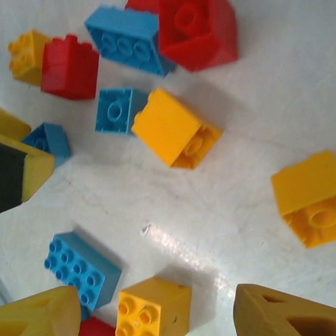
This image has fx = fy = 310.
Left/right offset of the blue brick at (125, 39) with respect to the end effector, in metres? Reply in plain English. I need to move sideways to line up with the blue brick at (125, 39), and the move is 0.019 m to the left.
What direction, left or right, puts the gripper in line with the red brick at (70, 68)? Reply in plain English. From the hand's current position, the red brick at (70, 68) is to the left.
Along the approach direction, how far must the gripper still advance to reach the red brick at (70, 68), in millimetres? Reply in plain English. Measured along the approach axis, the fingertips are short of the red brick at (70, 68) by 180 mm.
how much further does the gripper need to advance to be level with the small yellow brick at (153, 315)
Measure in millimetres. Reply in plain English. For the fingertips to be even with the small yellow brick at (153, 315), the arm must advance 58 mm.
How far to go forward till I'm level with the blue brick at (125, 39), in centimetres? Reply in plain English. To be level with the blue brick at (125, 39), the gripper must still advance 15.7 cm.
